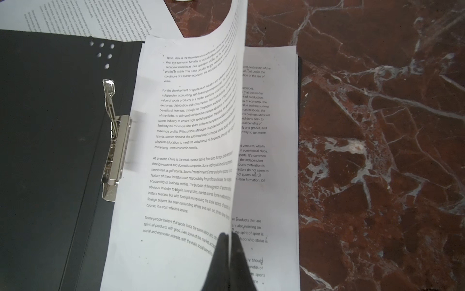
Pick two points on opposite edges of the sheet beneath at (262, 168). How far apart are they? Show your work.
Physical size ~ 7.2 cm
Edges: (237, 169), (297, 168)
Apparent size = sqrt((297 - 237)**2 + (169 - 168)**2) = 60 px
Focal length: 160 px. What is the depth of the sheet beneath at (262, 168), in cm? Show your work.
Distance from the camera = focal length * physical size / apparent size = 160 * 7.2 / 60 = 19.2 cm
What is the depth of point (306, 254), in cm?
18.3
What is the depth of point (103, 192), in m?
0.20
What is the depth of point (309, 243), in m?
0.18
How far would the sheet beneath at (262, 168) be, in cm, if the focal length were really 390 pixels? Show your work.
Distance from the camera = focal length * physical size / apparent size = 390 * 7.2 / 60 = 46.8 cm
